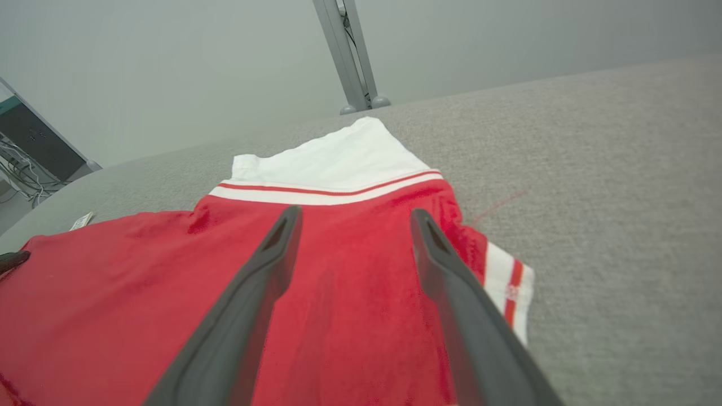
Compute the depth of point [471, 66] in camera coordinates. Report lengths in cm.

Its depth is about 48.9 cm.

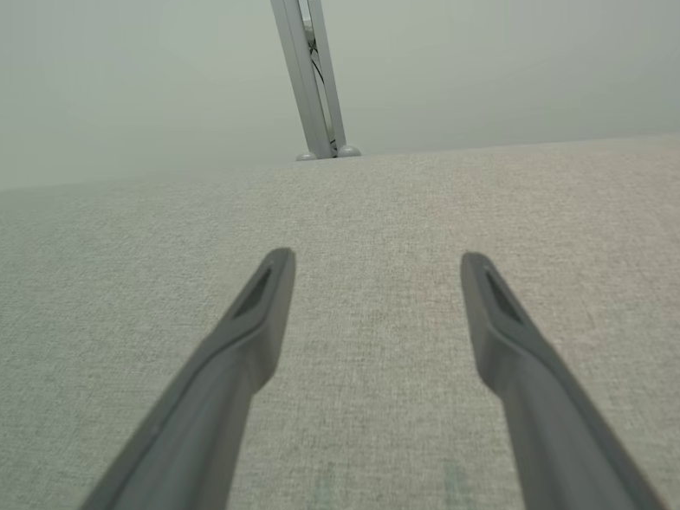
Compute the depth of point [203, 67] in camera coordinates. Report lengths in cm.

Its depth is about 65.3 cm.

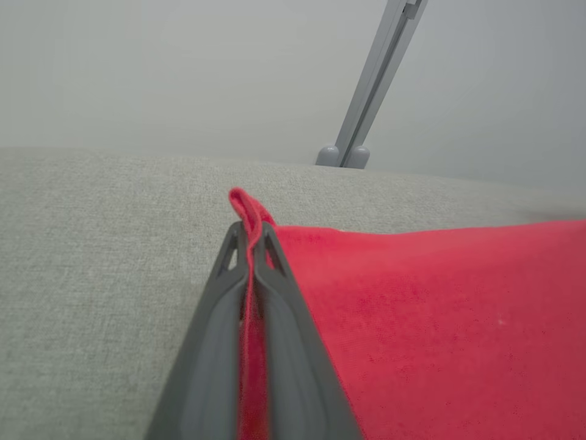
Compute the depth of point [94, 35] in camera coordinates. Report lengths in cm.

Its depth is about 39.9 cm.

